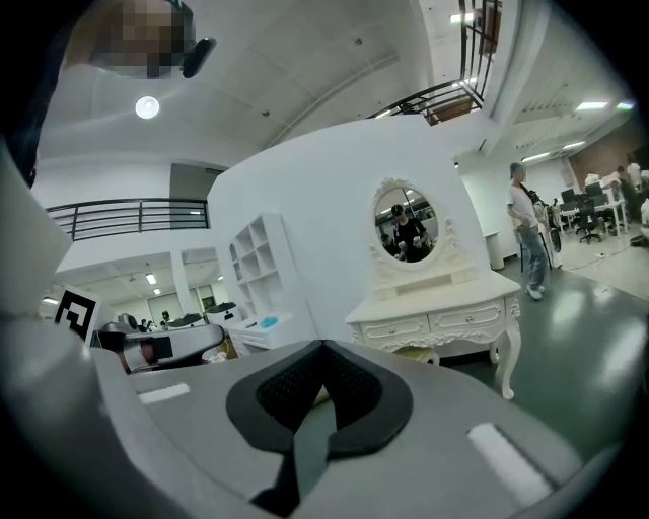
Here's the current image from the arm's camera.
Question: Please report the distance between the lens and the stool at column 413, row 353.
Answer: 82 centimeters from the camera.

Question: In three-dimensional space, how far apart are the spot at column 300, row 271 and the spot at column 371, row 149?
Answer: That's roughly 133 centimeters.

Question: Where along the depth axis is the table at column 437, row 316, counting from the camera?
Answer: Depth: 65 centimeters.

